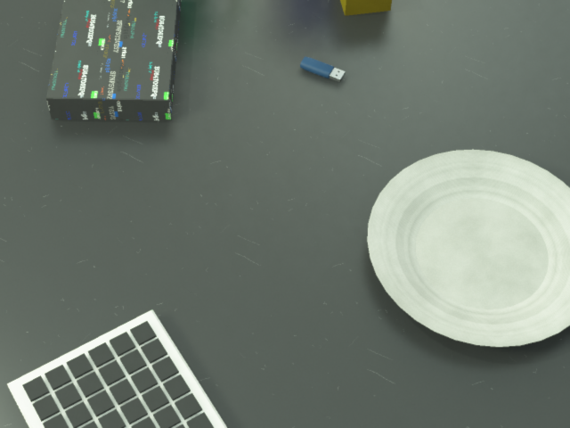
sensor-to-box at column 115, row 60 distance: 101 cm
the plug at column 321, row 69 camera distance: 104 cm
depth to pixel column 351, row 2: 108 cm
